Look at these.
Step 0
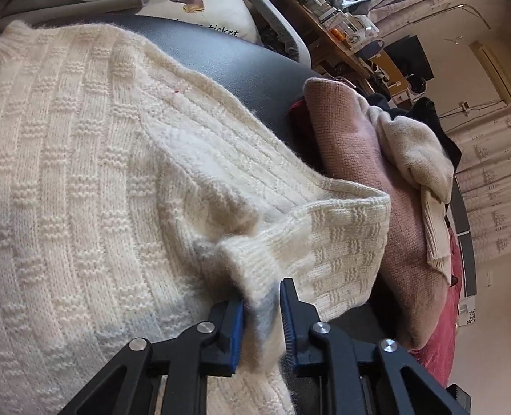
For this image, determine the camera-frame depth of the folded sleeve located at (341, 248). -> around 6.7 inches
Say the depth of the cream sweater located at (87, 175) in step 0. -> around 3.6 inches
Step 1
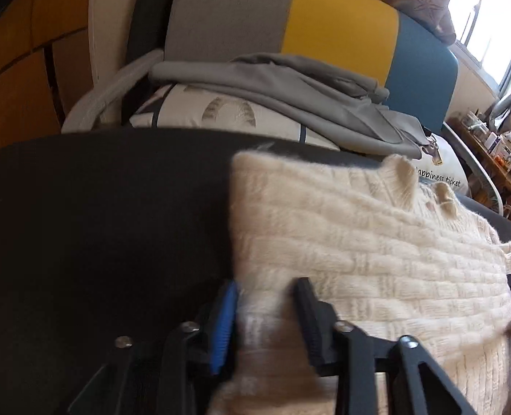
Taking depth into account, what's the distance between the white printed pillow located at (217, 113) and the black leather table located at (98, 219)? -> around 14.1 inches
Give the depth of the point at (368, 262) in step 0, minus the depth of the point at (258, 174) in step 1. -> 1.6 inches
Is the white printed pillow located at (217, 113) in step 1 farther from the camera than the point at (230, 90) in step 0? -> yes
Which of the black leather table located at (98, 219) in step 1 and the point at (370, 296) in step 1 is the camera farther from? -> the black leather table located at (98, 219) in step 1
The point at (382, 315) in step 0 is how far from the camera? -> around 9.8 inches
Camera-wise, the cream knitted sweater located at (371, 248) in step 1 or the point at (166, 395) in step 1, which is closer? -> the point at (166, 395) in step 1
